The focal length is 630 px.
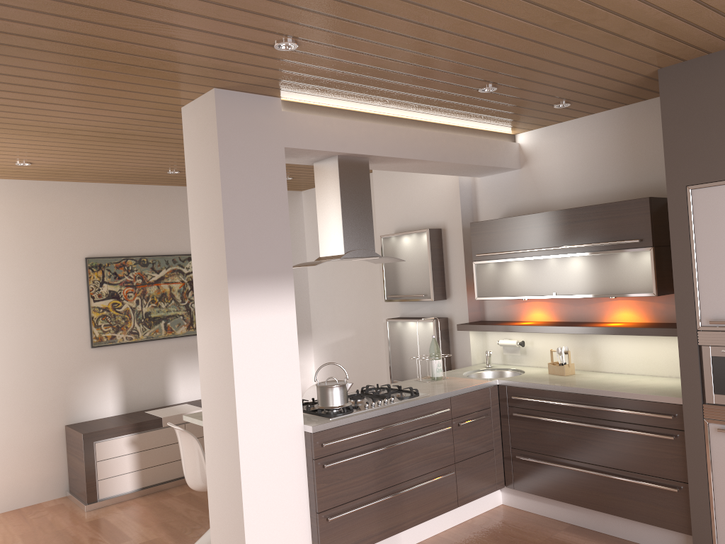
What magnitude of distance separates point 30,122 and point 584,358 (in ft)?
12.8

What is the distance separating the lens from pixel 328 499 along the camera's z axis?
3.42 meters

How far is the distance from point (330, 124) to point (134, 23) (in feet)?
4.83

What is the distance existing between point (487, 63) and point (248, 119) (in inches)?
49.6

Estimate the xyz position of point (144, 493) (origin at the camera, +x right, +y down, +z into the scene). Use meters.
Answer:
(-1.81, 1.84, 5.23)

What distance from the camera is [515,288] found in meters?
4.54

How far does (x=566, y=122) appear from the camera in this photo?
4511mm

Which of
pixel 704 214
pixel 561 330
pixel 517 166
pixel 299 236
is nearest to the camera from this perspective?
pixel 704 214

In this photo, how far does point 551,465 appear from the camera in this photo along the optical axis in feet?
13.3

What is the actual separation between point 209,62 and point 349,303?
3.95 meters

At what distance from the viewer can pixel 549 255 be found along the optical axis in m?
4.33

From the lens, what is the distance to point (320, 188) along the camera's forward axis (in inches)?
155

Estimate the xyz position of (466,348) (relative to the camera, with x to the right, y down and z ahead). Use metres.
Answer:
(0.85, 0.62, 5.14)

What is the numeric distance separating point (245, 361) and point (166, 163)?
7.98 ft

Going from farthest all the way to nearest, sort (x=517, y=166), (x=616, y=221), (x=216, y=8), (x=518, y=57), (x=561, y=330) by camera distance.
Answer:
1. (x=517, y=166)
2. (x=561, y=330)
3. (x=616, y=221)
4. (x=518, y=57)
5. (x=216, y=8)

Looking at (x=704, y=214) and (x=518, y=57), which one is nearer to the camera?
(x=518, y=57)

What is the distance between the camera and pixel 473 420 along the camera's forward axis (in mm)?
4163

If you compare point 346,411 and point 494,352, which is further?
point 494,352

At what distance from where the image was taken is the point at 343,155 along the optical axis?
3.80 m

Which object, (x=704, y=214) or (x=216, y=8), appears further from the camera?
(x=704, y=214)

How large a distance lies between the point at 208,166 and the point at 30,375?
10.2ft

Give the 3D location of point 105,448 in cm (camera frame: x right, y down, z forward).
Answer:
(-208, 142, 507)

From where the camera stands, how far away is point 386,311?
19.2ft
